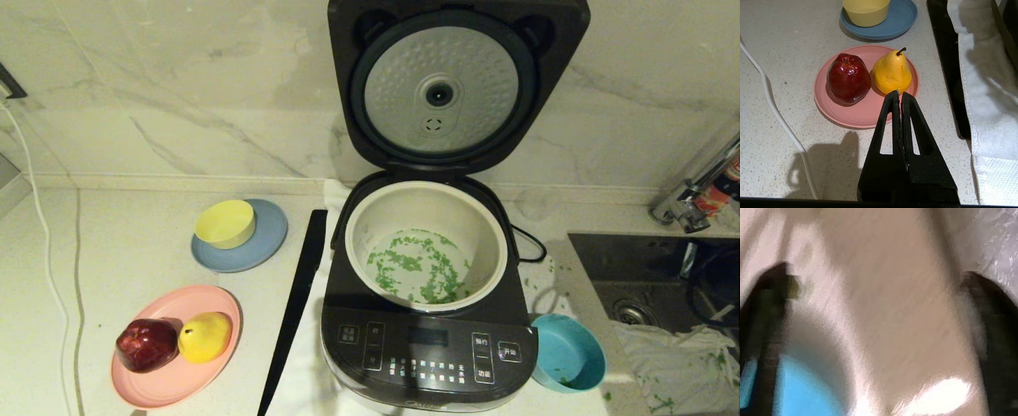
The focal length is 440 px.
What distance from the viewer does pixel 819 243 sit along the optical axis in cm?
26.6

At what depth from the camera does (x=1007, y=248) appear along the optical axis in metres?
0.278

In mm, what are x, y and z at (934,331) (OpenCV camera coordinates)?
(33, 12, 277)

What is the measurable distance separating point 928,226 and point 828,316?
0.269 feet

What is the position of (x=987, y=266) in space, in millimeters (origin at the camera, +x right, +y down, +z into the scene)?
(65, -28, 278)

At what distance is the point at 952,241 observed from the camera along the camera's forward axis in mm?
269

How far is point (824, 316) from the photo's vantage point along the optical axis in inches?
10.83

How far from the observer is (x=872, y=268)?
0.269m

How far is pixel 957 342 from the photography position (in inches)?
10.99

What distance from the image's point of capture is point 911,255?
0.268 metres

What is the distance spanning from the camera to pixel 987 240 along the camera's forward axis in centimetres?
27.4

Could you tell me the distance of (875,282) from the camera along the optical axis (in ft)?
0.887

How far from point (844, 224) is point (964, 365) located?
0.114 meters

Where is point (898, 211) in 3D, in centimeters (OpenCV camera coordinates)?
(1.1, -6.0, 26.3)
